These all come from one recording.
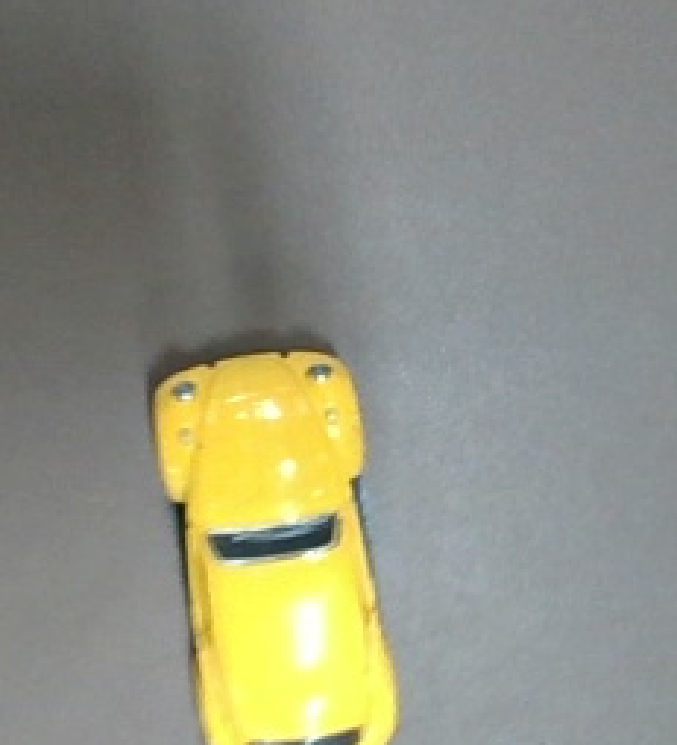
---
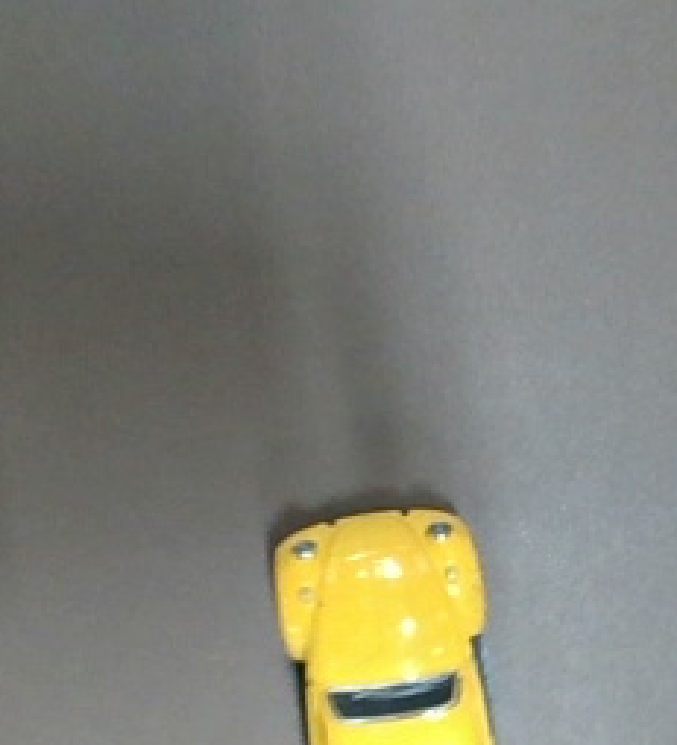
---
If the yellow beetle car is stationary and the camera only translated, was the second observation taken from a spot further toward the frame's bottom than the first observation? no
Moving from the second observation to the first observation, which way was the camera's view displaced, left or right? right
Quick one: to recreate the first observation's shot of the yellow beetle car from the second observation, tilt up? no
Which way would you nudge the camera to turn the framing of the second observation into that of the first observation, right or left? right
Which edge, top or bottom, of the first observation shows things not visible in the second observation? bottom
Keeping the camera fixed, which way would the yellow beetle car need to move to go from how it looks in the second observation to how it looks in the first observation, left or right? left
